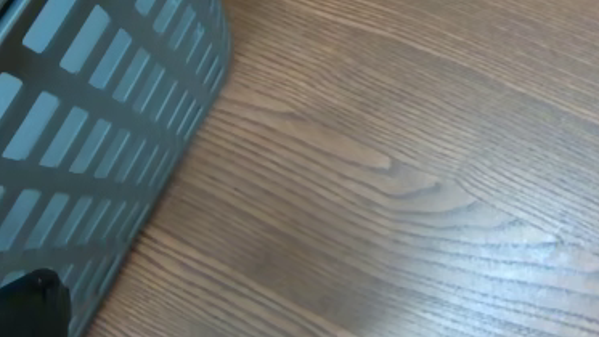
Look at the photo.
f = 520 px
Please estimate how far the basket at pixel <2, 37> lies ahead of the gripper tips along its pointing axis. Answer in mm. Return JSON.
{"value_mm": 57}
Determine the lateral and vertical displacement of the end effector required to align it with the basket at pixel <2, 37> in the gripper frame. Answer in mm. Return JSON. Use signs: + is left and up.
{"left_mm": 86, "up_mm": 32}
